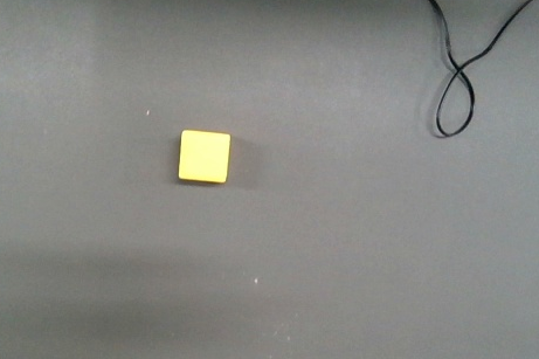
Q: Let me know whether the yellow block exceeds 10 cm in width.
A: no
